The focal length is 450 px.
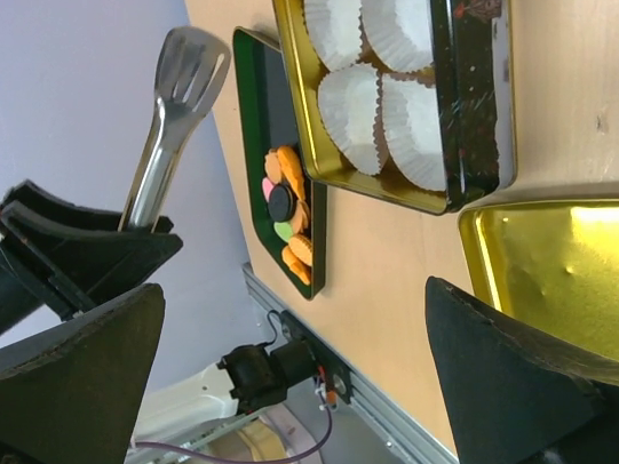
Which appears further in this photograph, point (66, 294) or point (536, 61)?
point (66, 294)

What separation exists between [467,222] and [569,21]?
0.132 m

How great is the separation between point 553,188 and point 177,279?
74.3cm

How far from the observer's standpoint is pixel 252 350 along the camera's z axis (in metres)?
0.663

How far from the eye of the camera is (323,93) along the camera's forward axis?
1.219ft

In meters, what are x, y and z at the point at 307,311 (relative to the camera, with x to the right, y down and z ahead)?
(-0.003, 0.119, 0.682)

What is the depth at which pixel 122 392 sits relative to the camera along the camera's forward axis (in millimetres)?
116

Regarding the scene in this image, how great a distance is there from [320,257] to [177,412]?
0.286 m

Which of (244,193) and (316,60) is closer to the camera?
(316,60)

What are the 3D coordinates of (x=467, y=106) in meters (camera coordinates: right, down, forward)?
(0.082, -0.065, 0.235)

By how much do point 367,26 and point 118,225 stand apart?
0.249 meters

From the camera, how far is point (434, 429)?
462mm

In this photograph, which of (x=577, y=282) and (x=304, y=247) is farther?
(x=304, y=247)

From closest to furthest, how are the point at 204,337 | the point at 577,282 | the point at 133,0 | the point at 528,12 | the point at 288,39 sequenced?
1. the point at 528,12
2. the point at 577,282
3. the point at 288,39
4. the point at 133,0
5. the point at 204,337

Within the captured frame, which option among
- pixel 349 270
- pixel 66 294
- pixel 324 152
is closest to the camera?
pixel 66 294

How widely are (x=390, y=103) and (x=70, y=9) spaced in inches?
23.45

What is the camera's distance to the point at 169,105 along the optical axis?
0.318 metres

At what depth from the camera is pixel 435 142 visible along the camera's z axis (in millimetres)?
306

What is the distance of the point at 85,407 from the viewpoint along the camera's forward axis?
0.318 feet

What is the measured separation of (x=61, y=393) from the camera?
0.087m

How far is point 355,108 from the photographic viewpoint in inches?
14.70

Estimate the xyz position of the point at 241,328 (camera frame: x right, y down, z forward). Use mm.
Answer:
(-145, 207, 972)

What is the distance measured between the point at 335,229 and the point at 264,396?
0.290 meters
